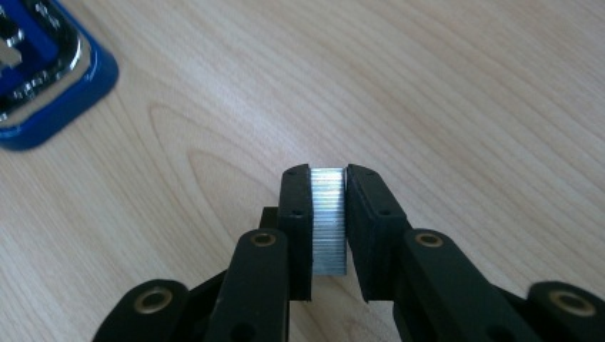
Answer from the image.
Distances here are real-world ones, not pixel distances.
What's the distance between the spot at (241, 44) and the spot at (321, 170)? 73mm
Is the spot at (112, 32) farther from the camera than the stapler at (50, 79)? Yes
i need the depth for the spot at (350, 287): 111mm
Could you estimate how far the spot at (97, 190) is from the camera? 121mm
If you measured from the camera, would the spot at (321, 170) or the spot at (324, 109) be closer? The spot at (321, 170)
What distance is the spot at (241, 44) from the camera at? 138mm
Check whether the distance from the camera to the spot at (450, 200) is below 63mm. No
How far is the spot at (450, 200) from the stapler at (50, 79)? 159mm
